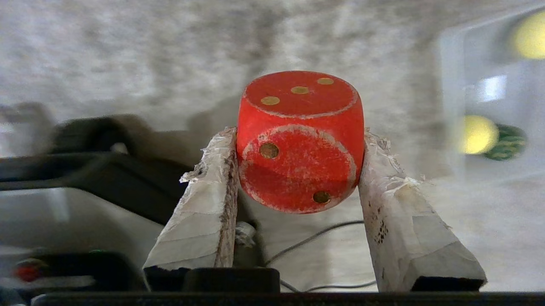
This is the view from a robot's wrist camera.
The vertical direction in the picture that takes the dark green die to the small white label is up.
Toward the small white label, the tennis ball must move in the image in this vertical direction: up.
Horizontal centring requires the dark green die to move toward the left.
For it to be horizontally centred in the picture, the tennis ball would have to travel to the left.
